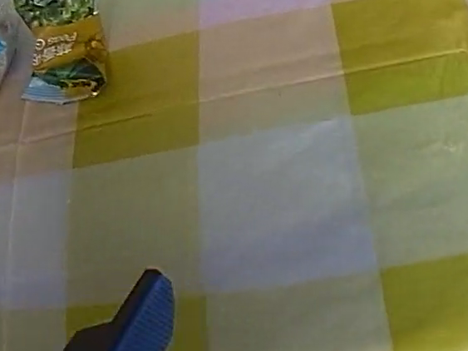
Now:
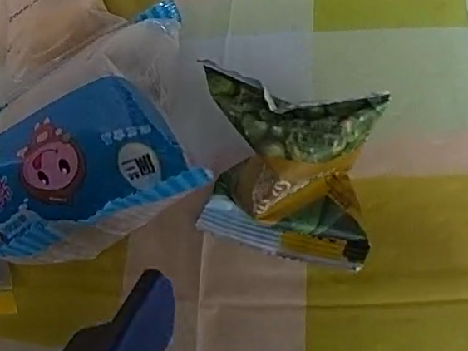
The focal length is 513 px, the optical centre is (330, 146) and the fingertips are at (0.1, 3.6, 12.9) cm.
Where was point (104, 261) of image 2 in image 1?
out of view
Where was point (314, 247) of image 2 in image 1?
[79, 92]
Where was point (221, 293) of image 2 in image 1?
[31, 134]
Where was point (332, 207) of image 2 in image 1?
[84, 62]
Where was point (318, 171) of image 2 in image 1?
[61, 33]
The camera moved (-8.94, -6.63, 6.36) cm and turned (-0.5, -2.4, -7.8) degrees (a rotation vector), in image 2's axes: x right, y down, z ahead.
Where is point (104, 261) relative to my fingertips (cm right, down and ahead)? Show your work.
In image 1: out of view, so can't triangulate
Depth ≈ 14.6 cm
Right of the camera ≈ -7.1 cm
Down from the camera ≈ 3.6 cm
Offset = (right, down, depth) - fingertips = (-7.1, 3.6, 14.6) - (0.1, 3.6, 12.9) = (-7.2, 0.0, 1.7) cm
Between the fingers? no
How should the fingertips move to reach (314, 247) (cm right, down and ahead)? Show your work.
In image 1: (79, 92)
Lens distortion: too large to triangulate
Depth ≈ 13.9 cm
Right of the camera = (x - centre x) × depth / focal length = (314 - 330) × 13.9 / 513 = -0.4 cm
Down from the camera = (y - centre y) × depth / focal length = (247 - 146) × 13.9 / 513 = 2.7 cm
Offset = (right, down, depth) - fingertips = (-0.4, 2.7, 13.9) - (0.1, 3.6, 12.9) = (-0.5, -0.9, 1.0) cm
Between the fingers? maybe
